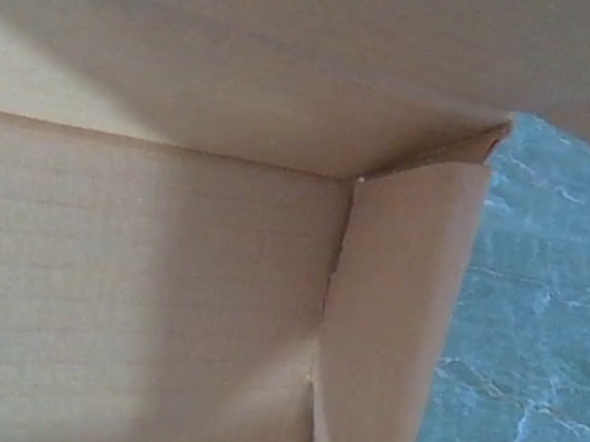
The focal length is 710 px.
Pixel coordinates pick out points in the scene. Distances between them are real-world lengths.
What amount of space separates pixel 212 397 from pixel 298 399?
17 millimetres

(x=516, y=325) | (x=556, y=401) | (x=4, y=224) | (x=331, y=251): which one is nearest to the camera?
(x=4, y=224)

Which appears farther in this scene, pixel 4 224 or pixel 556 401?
pixel 556 401

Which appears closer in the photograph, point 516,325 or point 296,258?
point 296,258

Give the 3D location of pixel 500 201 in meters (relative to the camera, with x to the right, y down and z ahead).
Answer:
(0.106, -0.010, 0.356)

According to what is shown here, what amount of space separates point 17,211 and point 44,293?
1.3 cm

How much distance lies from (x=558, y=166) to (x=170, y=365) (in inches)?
12.17

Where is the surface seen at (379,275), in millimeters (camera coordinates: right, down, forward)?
(13, 8, 110)

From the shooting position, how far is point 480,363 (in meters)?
0.297

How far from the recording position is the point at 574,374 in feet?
0.973

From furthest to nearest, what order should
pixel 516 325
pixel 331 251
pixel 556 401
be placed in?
1. pixel 516 325
2. pixel 556 401
3. pixel 331 251

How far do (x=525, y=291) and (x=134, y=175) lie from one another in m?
0.250

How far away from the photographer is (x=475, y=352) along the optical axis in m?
0.300

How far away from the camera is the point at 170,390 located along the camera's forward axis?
12.1cm

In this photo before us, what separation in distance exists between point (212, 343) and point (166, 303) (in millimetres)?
11

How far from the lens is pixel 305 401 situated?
5.22 inches

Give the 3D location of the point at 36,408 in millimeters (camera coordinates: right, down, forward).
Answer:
(-39, 29, 113)

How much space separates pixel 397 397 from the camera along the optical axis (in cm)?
9.3

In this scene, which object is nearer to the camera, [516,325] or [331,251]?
[331,251]

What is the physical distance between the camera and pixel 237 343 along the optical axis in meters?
0.125

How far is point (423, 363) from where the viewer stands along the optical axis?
0.091 metres

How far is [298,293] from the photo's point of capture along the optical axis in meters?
0.129
